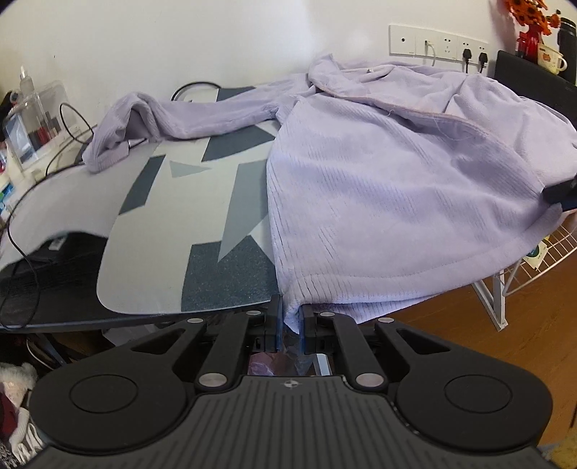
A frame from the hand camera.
the point at (x=236, y=326) camera range:
8.9 centimeters
camera range to the point at (x=140, y=199):
26.9 centimeters
the point at (x=365, y=376) observed depth:
6.0 centimeters
the point at (x=340, y=81) z-depth:
45.2 centimeters
range the point at (x=286, y=141) to the point at (x=223, y=138):
15.5 centimeters
camera range to the point at (x=286, y=141):
28.4 centimeters
